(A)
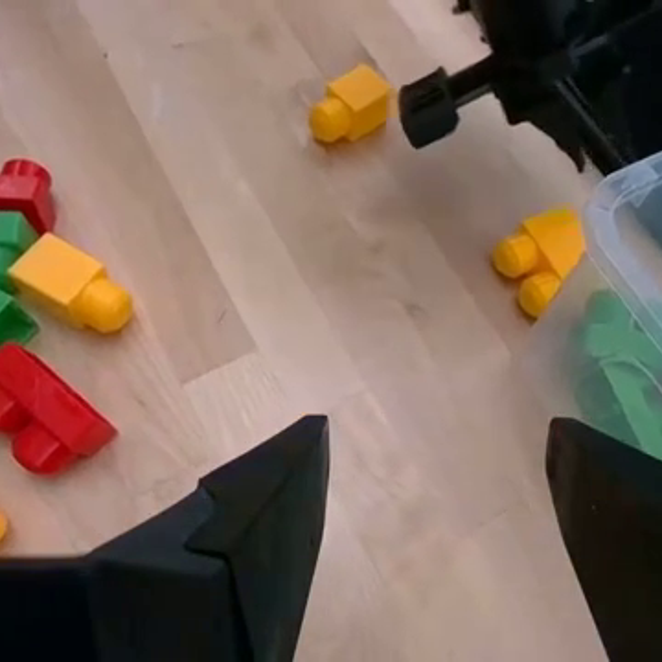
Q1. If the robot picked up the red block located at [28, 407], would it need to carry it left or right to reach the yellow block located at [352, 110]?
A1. Right

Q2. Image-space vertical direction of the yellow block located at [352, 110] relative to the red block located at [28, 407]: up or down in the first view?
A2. Up

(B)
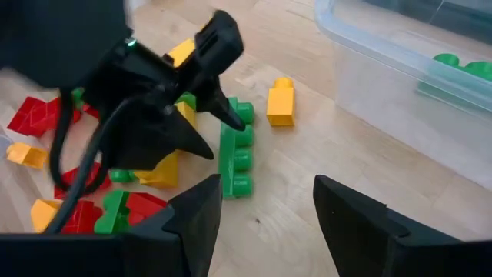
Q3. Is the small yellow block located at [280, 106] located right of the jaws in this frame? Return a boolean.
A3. True

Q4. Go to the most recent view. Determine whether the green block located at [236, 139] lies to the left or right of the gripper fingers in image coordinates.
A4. Left

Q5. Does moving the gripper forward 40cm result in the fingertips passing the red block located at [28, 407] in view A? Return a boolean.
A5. True

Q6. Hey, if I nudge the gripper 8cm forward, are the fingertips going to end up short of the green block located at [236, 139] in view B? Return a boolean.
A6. True

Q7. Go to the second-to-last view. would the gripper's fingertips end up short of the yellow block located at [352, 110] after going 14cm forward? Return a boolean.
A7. True

